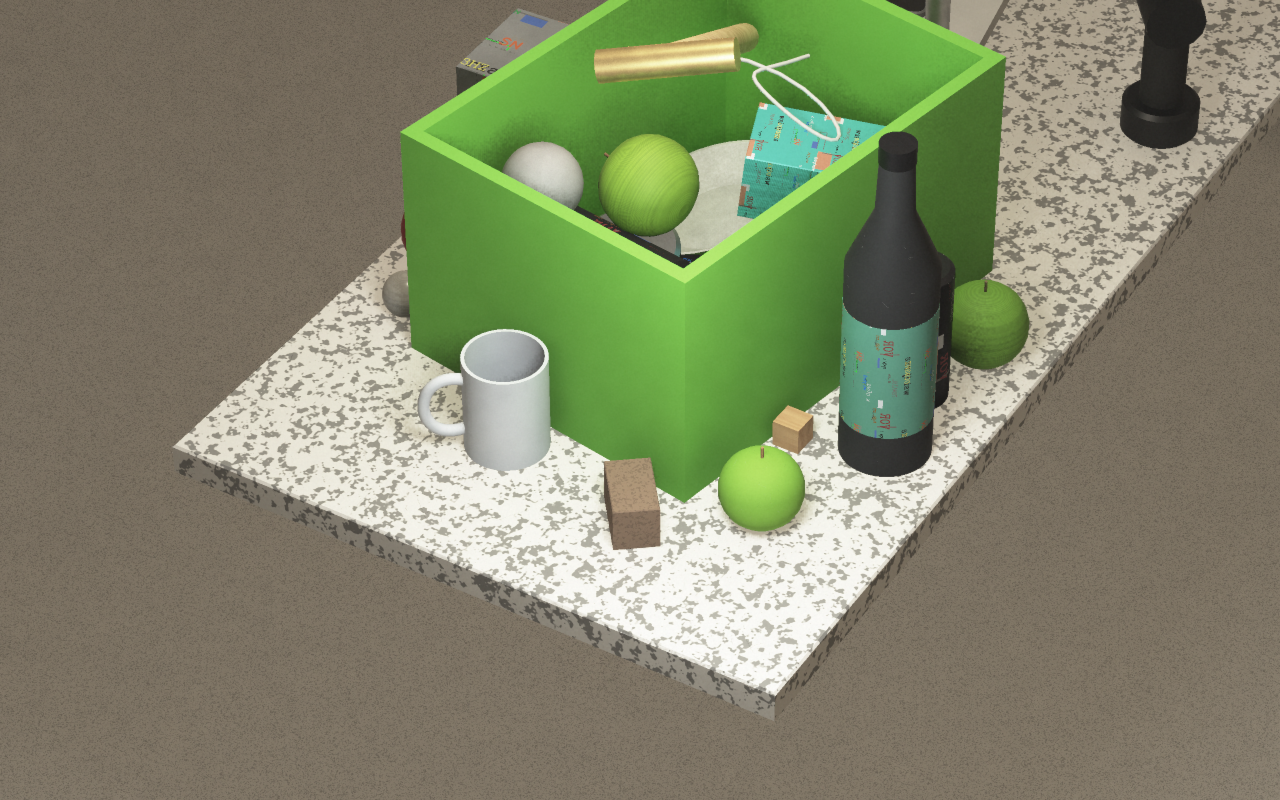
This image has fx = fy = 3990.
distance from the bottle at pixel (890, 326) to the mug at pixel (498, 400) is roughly thirty-two centimetres
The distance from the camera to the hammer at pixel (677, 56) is three hundred seven centimetres.
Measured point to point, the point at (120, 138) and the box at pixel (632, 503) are one hundred ninety-three centimetres apart.
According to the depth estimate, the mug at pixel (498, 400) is three hundred fifteen centimetres from the camera.
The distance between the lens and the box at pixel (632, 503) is three hundred eleven centimetres.
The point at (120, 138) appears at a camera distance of four hundred eighty-nine centimetres.
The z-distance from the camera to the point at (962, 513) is four hundred thirty-four centimetres.
